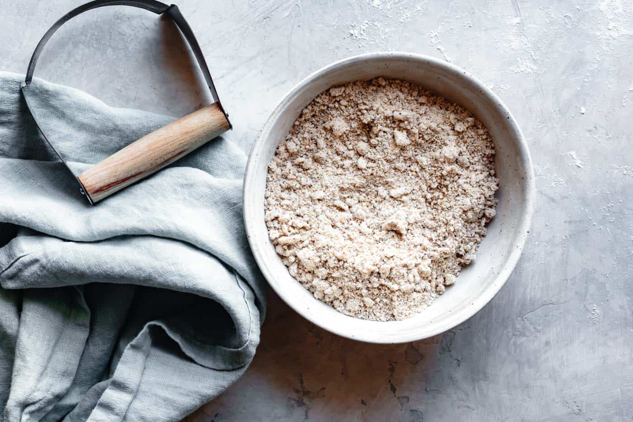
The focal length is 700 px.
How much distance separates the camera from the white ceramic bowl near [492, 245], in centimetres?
around 46.8 centimetres
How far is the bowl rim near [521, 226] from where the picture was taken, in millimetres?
around 448 millimetres
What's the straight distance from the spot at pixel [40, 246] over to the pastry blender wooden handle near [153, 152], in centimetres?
around 9.6 centimetres
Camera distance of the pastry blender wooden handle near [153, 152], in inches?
around 18.3 inches
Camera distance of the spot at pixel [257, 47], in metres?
around 0.507 metres
